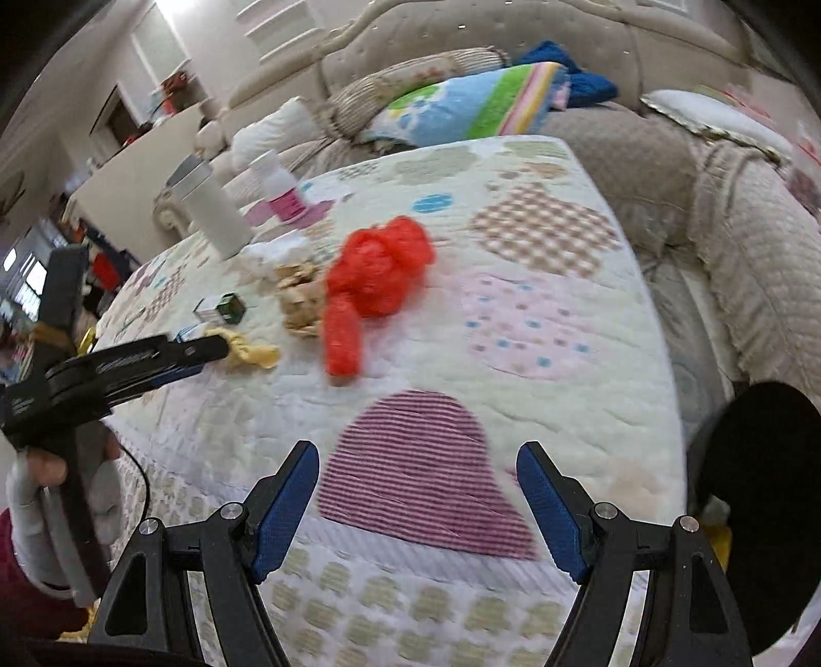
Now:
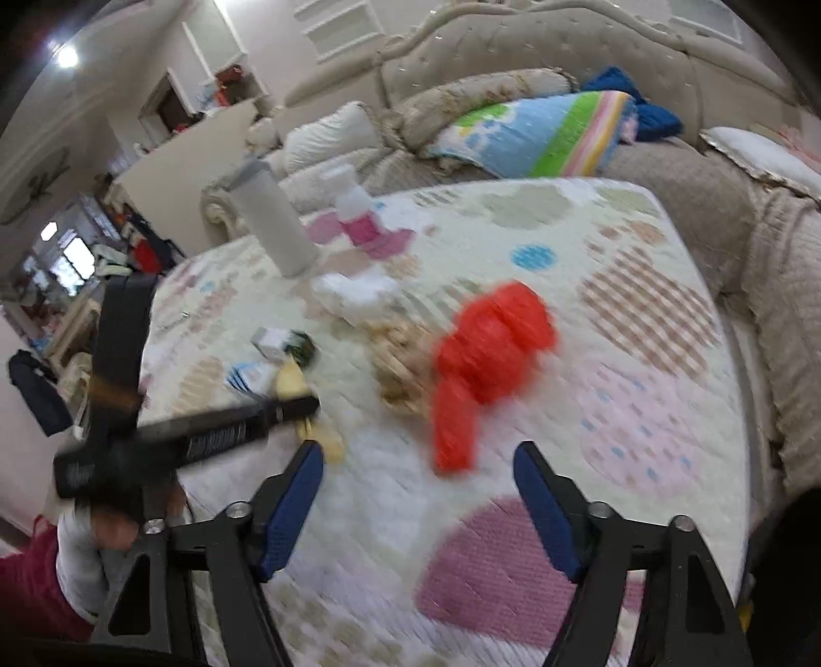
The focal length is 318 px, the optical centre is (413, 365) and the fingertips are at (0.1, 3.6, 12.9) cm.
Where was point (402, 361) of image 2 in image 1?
[299, 291]
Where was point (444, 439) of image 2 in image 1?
[332, 349]
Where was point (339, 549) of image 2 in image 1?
[255, 465]
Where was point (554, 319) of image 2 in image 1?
[443, 245]
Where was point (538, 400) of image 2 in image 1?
[422, 309]
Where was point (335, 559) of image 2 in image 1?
[252, 474]
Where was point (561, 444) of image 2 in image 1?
[444, 342]
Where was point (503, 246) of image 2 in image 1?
[408, 199]
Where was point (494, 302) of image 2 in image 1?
[372, 230]
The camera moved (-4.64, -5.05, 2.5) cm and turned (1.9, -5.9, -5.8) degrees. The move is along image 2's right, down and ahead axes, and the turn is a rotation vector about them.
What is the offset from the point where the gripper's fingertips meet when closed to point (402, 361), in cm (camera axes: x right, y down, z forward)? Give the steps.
Match in image 1: (299, 291)
Lens distortion: too large to triangulate
Depth by eye: about 20.1 cm
Right of the camera = (x - centre x) * depth / focal length = (402 - 413) * 20.1 / 318 = -0.7 cm
Down from the camera = (y - centre y) * depth / focal length = (361 - 365) * 20.1 / 318 = -0.3 cm
From the fingertips = (right, down, depth) - fingertips = (-0.7, -0.3, 20.1) - (0.1, 3.6, 12.9) = (-0.8, -3.9, 7.2) cm
If I closed now, would that point be between the fingertips? no
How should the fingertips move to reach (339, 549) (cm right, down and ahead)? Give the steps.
Match in image 1: (255, 465)
Lens distortion: too large to triangulate
Depth by eye: about 17.0 cm
Right of the camera: about -4.6 cm
Down from the camera: about 11.5 cm
From the fingertips = (right, down, depth) - fingertips = (-4.6, 11.5, 17.0) - (0.1, 3.6, 12.9) = (-4.7, 7.9, 4.1) cm
If I closed now, would that point be between the fingertips? no
